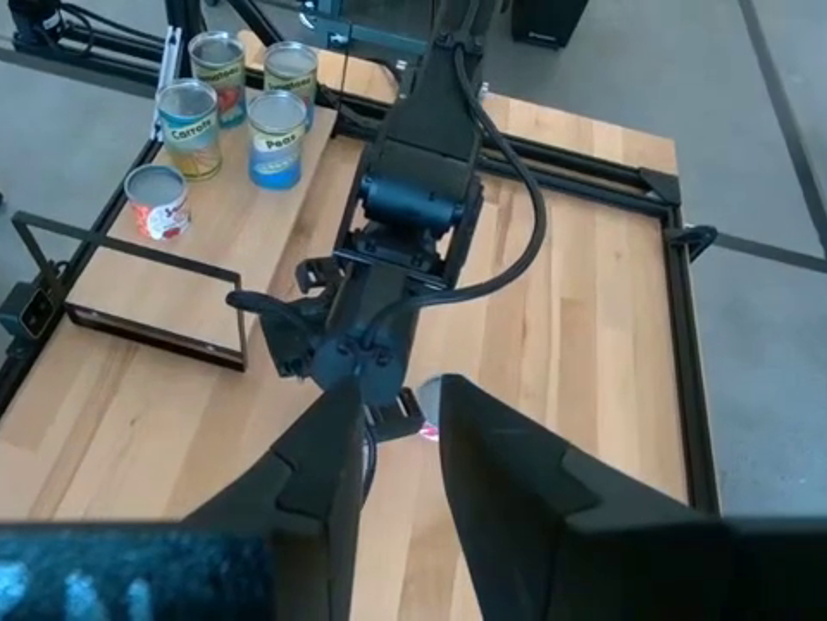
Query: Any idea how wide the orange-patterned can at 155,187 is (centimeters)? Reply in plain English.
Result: The width of the orange-patterned can at 155,187 is 6.1 centimeters.
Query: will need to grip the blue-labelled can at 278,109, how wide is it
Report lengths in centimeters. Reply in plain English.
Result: To grasp the blue-labelled can at 278,109, the gripper must open about 5.8 centimeters.
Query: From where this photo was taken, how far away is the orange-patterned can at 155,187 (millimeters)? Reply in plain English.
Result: The distance between the lens and the orange-patterned can at 155,187 is 618 millimeters.
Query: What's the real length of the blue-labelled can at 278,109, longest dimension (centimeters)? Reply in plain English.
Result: Along its longest axis, the blue-labelled can at 278,109 measures 11.4 centimeters.
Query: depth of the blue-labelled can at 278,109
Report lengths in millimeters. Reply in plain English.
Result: In this image, the depth of the blue-labelled can at 278,109 is roughly 643 millimeters.
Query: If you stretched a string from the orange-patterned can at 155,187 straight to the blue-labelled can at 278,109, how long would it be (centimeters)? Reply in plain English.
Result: The real-world distance between the orange-patterned can at 155,187 and the blue-labelled can at 278,109 is approximately 16.5 centimeters.
